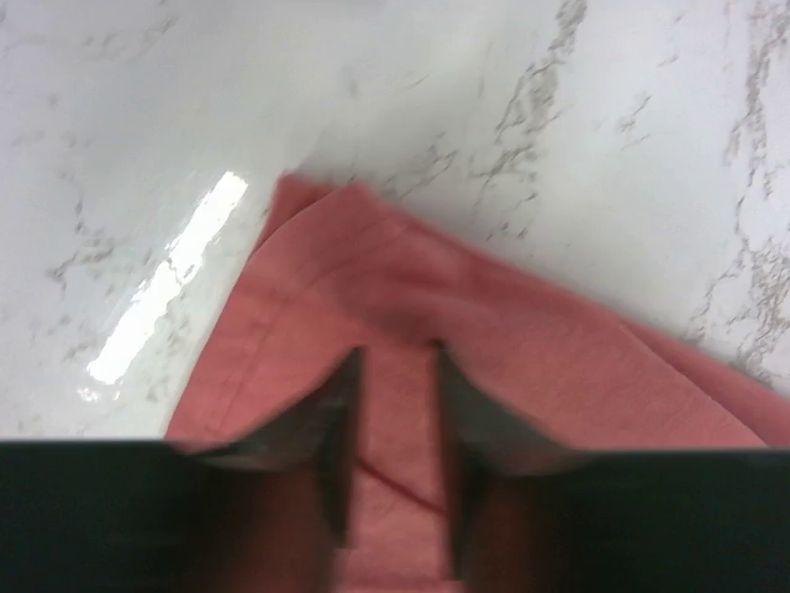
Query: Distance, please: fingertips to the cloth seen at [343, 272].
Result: 4.9 cm
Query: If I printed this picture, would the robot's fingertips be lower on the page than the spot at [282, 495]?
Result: no
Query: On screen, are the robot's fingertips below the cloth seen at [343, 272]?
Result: yes
